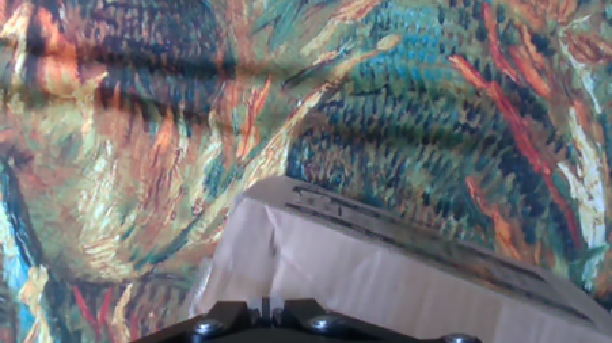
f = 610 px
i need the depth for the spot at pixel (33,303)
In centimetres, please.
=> 43.9
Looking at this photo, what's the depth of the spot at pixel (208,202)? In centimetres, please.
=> 42.7
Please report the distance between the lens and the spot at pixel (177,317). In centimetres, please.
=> 43.5
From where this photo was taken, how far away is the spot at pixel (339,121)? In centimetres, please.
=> 41.6
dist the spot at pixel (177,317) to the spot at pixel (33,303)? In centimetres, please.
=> 10.6
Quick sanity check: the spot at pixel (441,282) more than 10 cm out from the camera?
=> Yes
